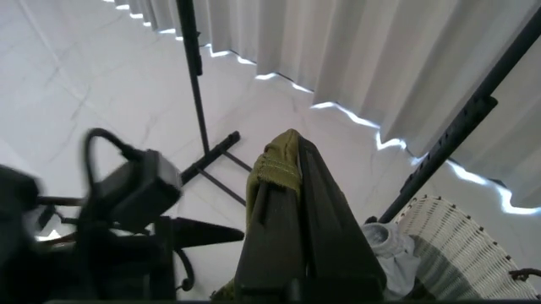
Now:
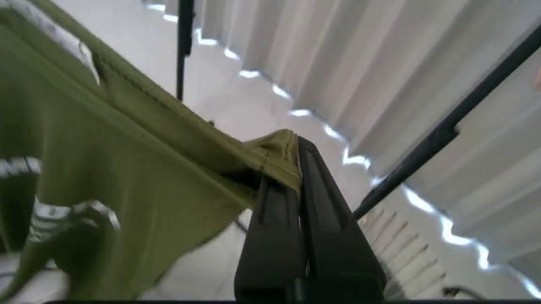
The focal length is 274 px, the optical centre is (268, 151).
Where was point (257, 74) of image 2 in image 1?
[274, 75]
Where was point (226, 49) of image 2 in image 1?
[239, 57]
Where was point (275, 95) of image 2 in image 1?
[295, 92]
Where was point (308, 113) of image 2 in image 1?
[330, 105]
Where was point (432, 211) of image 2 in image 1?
[485, 183]
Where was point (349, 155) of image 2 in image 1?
[382, 140]
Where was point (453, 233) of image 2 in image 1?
[513, 204]
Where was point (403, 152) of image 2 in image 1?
[440, 126]
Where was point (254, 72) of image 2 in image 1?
[269, 74]
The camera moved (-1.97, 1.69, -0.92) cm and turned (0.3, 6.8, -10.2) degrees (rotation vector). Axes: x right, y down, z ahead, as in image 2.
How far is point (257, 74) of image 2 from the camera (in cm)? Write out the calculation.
In image 1: (274, 75)
Lens distortion: small
With the camera's turn undone = (274, 75) rotated by (-0.3, -6.8, 10.2) degrees = (255, 76)
Disparity in x = 255 − 257 = -2 px, too small to triangulate
Estimated depth ≈ 170.0 cm
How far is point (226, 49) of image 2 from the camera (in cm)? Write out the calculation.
In image 1: (239, 57)
Lens distortion: small
With the camera's turn undone = (239, 57) rotated by (-0.3, -6.8, 10.2) degrees = (223, 50)
Disparity in x = 223 − 226 = -3 px, too small to triangulate
Estimated depth ≈ 178.2 cm
